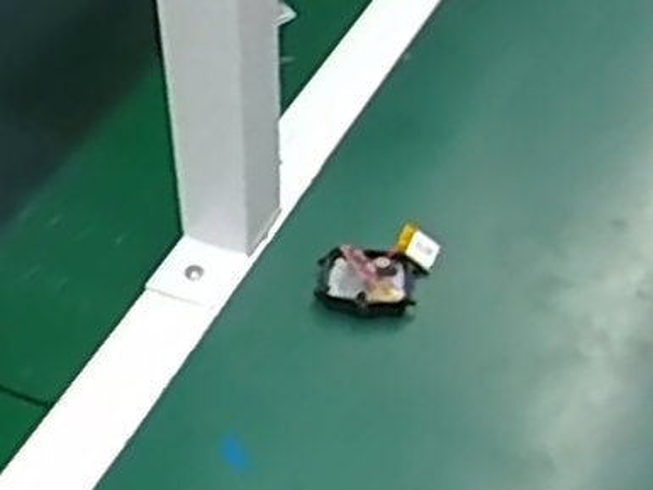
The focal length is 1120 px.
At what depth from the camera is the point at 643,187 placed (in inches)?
24.06

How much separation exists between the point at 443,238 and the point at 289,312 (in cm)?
9.3

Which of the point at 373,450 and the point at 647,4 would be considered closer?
the point at 373,450

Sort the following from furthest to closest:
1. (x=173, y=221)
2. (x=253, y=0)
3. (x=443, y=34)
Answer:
(x=443, y=34) → (x=173, y=221) → (x=253, y=0)

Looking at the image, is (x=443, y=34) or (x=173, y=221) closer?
(x=173, y=221)

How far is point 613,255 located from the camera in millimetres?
578

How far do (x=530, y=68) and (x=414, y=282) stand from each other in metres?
0.19

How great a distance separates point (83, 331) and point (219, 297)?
68 mm

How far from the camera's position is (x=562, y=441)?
509mm

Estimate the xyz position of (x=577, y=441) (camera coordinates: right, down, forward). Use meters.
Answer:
(0.110, 0.087, 0.510)

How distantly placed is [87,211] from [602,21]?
34.1cm

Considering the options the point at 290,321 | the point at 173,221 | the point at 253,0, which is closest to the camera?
the point at 253,0

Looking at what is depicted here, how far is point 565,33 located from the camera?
710mm

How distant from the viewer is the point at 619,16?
0.71m

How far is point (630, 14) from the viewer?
0.71m

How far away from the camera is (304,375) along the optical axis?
0.51 m

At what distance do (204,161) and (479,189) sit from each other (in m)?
0.16

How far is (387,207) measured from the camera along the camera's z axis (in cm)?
57.7

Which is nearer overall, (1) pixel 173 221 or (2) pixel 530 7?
(1) pixel 173 221

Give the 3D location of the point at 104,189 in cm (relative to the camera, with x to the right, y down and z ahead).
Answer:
(-12.4, -3.1, 62.0)

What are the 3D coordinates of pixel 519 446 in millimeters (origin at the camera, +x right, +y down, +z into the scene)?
(83, 88, 502)

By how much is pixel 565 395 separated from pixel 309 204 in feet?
0.52

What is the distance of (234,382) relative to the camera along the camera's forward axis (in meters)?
0.51
